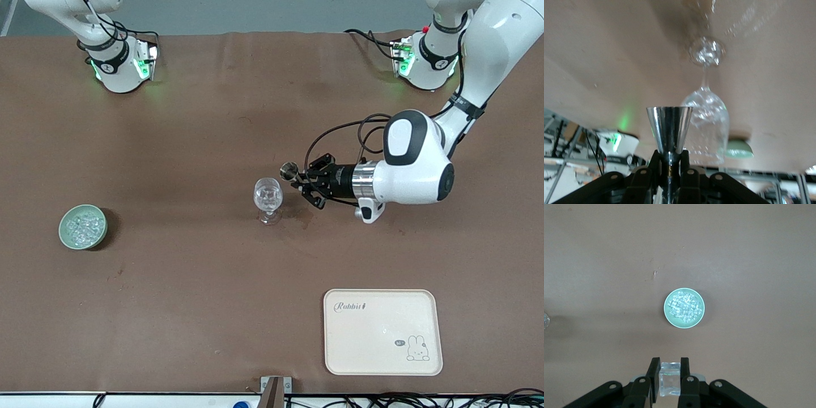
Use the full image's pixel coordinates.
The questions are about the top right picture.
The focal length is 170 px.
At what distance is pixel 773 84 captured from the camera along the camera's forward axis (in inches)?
14.46

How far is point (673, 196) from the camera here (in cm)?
13.2

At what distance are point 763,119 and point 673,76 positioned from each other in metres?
0.33

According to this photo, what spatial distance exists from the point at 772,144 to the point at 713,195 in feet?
2.37

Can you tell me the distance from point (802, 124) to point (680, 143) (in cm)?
54.1

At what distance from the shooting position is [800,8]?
22.3 cm

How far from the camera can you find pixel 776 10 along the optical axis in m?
0.23

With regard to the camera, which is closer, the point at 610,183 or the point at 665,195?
the point at 610,183

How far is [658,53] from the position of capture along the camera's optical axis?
0.33 meters

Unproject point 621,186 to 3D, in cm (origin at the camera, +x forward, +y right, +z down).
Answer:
(10.9, -4.0, 5.5)

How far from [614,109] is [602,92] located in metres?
0.11

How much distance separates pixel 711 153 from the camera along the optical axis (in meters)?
0.22

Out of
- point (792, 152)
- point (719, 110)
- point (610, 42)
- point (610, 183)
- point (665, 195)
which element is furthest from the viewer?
point (792, 152)

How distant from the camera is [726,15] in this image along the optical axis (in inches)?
9.60

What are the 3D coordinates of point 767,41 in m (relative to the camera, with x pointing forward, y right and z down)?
(0.272, 0.143, -0.104)

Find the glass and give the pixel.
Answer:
(707,123)

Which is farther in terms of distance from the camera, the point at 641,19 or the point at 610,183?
the point at 641,19

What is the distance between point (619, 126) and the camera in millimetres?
755

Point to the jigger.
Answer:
[669,130]
